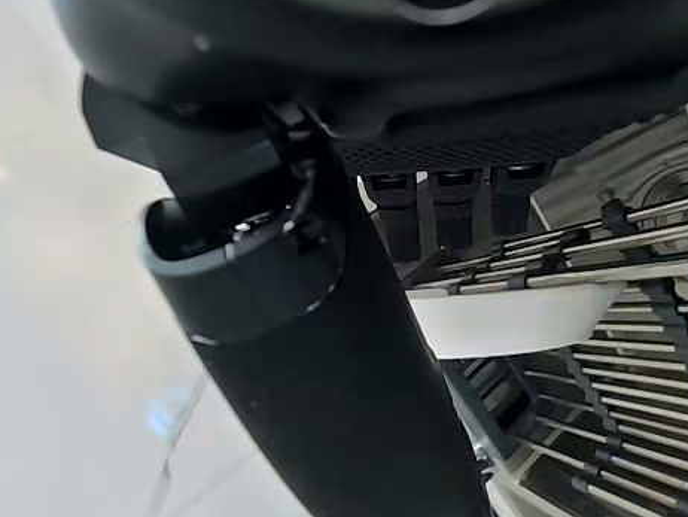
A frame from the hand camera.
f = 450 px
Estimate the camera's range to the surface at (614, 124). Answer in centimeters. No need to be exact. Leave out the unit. 6
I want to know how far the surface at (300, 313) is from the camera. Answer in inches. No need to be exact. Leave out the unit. 2
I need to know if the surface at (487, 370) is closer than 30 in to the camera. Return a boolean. true
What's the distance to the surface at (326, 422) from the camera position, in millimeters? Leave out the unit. 62
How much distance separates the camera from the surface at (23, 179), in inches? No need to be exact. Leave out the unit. 18
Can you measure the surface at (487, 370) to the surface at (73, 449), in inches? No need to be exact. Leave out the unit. 16
